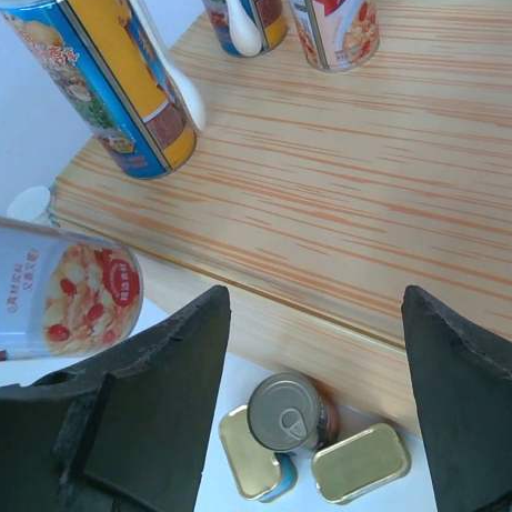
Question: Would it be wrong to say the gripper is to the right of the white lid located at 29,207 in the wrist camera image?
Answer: No

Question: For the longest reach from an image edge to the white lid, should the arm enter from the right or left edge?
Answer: Right

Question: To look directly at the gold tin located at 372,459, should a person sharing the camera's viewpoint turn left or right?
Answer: Right

